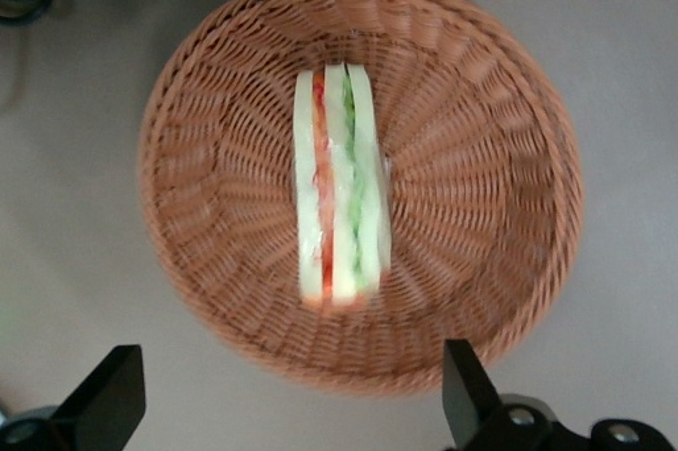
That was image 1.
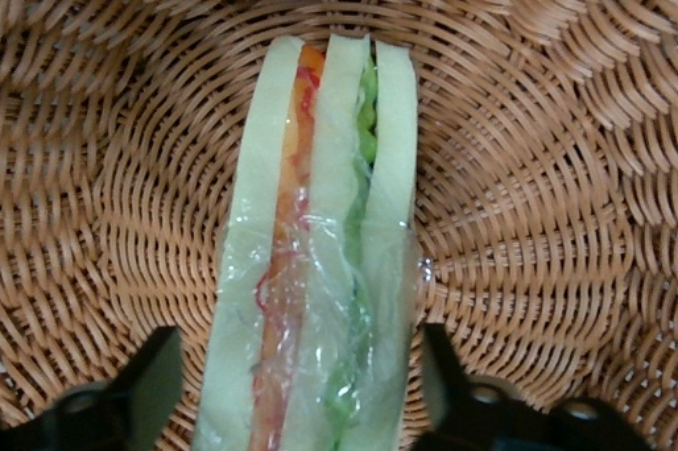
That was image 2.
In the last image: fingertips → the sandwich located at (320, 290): 4.3 cm.
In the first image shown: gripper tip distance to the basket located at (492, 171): 22.1 cm.
